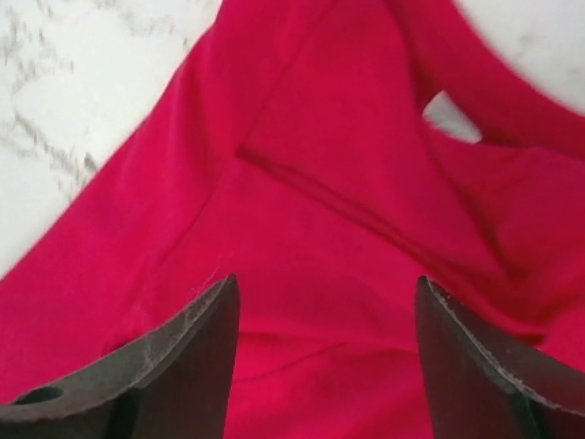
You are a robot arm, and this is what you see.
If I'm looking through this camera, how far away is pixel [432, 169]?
22 cm from the camera.
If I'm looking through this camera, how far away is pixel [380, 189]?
23 cm from the camera.
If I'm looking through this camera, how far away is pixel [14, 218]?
35 cm from the camera.
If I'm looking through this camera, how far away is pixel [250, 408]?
27 cm from the camera.
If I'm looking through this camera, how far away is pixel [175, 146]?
29 cm from the camera.
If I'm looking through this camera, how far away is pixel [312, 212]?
25 cm from the camera.
